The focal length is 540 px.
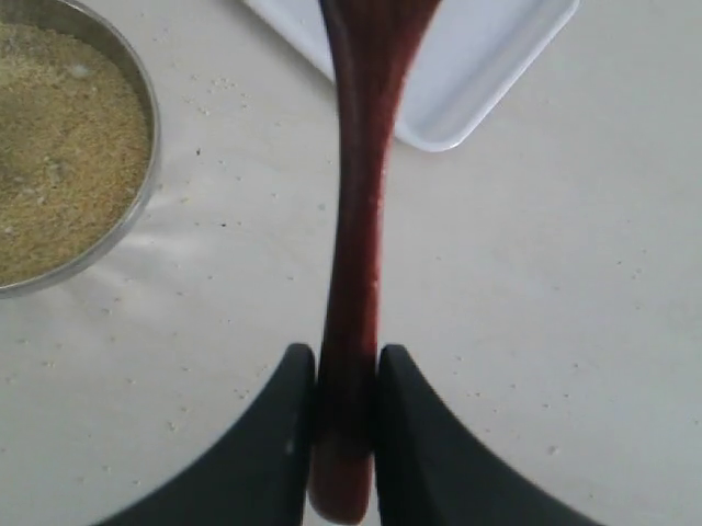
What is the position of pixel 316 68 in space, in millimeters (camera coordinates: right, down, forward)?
(-20, -108, 339)

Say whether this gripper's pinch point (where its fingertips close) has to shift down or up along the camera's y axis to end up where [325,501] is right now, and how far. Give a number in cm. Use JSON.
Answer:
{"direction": "down", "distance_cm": 2.2}

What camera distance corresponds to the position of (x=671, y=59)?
1.348ft

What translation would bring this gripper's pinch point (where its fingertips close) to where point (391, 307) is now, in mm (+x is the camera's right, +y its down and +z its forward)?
(25, 7, 193)

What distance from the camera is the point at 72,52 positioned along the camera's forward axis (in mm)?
259

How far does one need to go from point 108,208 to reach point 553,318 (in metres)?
0.259

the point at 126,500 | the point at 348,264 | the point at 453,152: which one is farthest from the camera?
the point at 453,152

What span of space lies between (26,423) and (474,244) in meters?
0.257

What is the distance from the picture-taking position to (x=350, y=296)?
103mm

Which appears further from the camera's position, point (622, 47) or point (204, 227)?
point (622, 47)

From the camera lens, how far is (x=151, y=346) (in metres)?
0.279

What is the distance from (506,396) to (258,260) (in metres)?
0.164

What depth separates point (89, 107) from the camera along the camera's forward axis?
258 mm

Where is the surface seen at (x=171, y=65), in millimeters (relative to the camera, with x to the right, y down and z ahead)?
(-103, -102, 318)

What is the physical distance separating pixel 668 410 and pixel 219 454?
1.140 feet

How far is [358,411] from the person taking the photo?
10.7 cm

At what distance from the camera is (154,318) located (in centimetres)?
28.3

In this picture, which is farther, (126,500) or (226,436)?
(126,500)

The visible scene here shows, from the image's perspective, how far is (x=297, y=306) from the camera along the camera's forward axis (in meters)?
0.301

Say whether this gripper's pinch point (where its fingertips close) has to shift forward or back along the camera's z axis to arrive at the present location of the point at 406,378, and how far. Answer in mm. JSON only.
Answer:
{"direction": "back", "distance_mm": 21}

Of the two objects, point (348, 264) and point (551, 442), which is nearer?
point (348, 264)

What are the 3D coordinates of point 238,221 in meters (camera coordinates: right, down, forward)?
(-0.062, -0.010, 0.305)

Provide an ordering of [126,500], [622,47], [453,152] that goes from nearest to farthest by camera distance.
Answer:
[126,500]
[453,152]
[622,47]

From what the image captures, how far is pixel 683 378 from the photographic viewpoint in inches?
13.58

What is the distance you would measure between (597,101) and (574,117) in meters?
0.025

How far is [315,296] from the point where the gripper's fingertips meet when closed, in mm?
185

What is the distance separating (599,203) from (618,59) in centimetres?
11.7
